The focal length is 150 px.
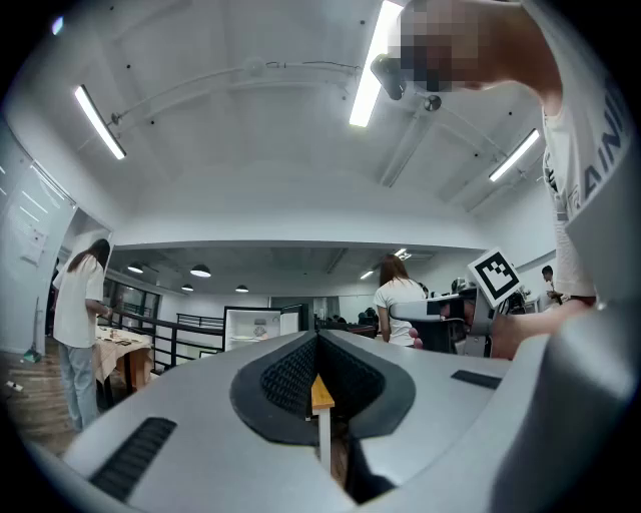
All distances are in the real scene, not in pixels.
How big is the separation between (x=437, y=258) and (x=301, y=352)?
5.542 meters

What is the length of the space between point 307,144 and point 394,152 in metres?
1.467

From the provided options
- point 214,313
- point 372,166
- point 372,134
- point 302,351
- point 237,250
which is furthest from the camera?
point 214,313

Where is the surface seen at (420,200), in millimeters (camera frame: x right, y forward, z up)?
(2143, 2706, 1185)

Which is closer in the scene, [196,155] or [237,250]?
[196,155]

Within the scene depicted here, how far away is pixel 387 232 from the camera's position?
7.488 feet

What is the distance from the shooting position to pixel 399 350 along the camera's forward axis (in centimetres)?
6.9

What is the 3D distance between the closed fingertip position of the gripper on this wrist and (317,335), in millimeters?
12

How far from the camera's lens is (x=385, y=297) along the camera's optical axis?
99.6 cm

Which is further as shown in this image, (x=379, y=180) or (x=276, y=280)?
(x=276, y=280)

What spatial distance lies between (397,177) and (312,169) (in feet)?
5.113

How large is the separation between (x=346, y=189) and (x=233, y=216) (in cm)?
188.8

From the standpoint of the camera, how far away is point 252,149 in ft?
7.161

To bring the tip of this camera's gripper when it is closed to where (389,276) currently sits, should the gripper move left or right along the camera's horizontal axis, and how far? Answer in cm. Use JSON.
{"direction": "right", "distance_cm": 56.9}

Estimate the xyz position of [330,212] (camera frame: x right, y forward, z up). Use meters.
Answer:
(0.192, 2.277, 0.689)

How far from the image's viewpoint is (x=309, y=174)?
2.500 meters

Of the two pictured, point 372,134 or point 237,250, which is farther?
point 237,250

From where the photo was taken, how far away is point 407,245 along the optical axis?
232.0 cm

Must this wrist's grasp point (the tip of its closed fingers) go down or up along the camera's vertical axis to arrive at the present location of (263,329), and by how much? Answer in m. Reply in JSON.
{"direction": "down", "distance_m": 0.490}

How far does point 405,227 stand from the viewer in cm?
239.4

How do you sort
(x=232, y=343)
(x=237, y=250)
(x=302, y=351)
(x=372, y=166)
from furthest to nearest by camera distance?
(x=237, y=250) > (x=372, y=166) > (x=232, y=343) > (x=302, y=351)

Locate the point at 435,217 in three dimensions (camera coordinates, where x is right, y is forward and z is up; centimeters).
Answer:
(243.9, 263.0, 82.2)

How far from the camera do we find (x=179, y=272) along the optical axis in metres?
4.523

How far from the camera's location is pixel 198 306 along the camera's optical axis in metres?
4.849

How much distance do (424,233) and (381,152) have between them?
1.635 meters

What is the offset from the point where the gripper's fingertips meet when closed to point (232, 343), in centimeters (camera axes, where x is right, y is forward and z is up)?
(-58.6, 76.7, -53.4)

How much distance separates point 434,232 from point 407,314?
3153 mm
